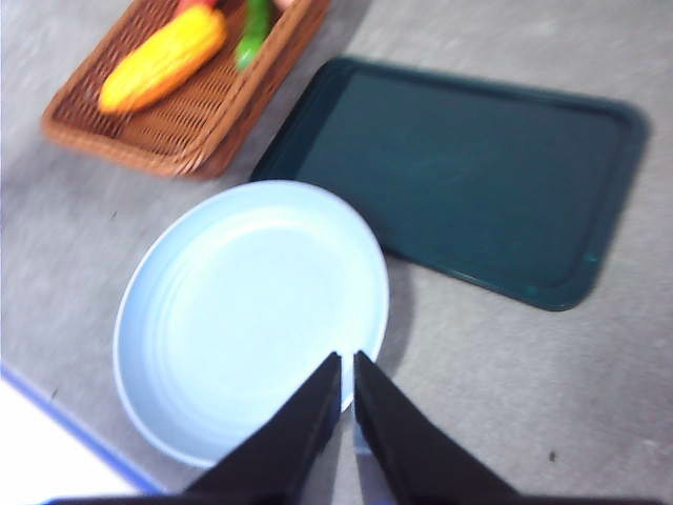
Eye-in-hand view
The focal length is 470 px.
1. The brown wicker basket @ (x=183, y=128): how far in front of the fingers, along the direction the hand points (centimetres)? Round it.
35 centimetres in the pointing direction.
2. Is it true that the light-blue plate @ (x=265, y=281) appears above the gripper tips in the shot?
Yes.
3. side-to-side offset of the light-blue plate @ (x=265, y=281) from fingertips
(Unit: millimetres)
Approximately 60 millimetres left.
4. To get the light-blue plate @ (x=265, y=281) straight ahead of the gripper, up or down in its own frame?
You'd move down.
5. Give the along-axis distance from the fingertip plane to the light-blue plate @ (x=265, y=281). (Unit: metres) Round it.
It's 0.22 metres.
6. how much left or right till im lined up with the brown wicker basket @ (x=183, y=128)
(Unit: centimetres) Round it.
Looks like 15 centimetres left.
